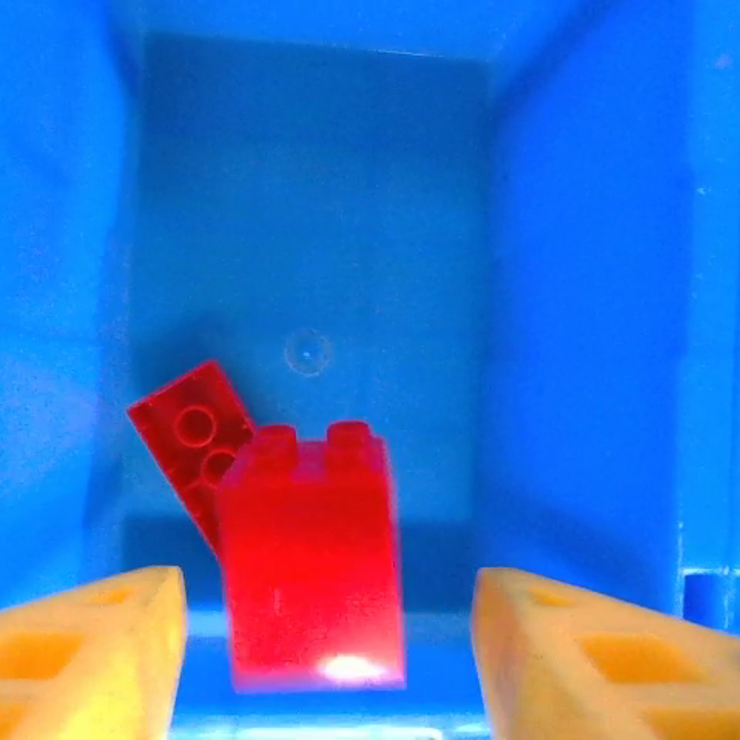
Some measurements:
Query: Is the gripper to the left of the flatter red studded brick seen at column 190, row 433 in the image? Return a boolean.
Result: False
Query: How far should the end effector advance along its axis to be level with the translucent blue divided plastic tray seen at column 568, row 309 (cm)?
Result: ~8.1cm
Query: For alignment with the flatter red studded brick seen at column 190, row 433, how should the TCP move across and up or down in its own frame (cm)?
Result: 4.3cm left and 3.7cm down
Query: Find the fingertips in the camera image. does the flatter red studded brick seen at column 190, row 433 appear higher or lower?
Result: Higher
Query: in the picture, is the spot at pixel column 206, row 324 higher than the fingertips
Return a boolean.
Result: True
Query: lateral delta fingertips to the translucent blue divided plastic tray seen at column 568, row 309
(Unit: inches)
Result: 2.5in right
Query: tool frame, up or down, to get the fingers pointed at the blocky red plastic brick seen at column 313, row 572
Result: Down
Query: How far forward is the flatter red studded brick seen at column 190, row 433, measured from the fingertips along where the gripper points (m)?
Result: ~0.086m
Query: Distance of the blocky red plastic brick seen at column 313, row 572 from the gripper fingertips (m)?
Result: ~0.026m
